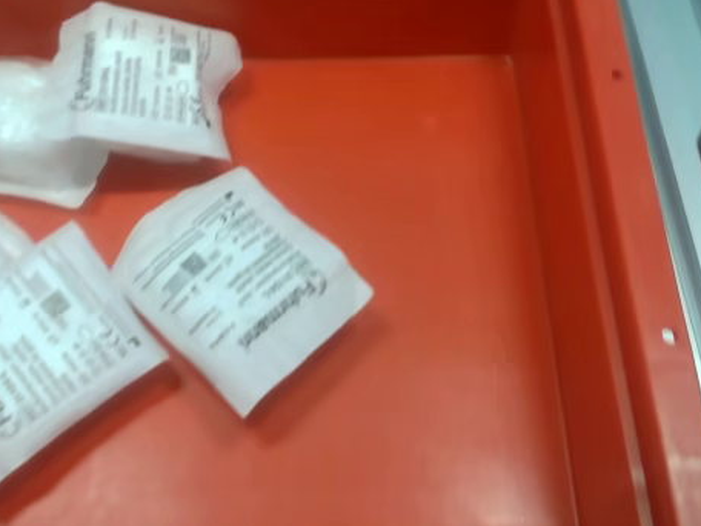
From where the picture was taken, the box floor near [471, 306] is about 38.5 centimeters away.
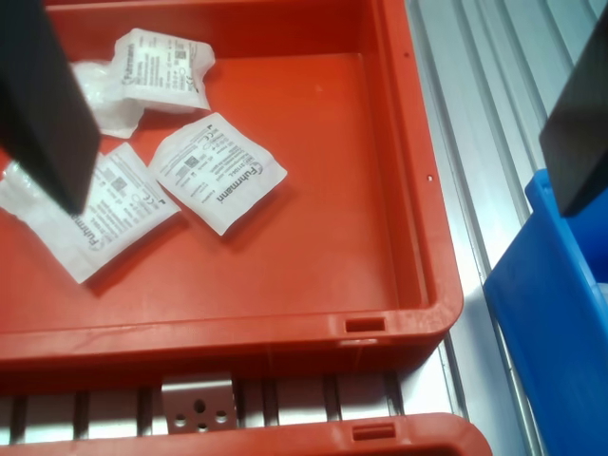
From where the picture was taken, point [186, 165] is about 41.9 centimeters away.
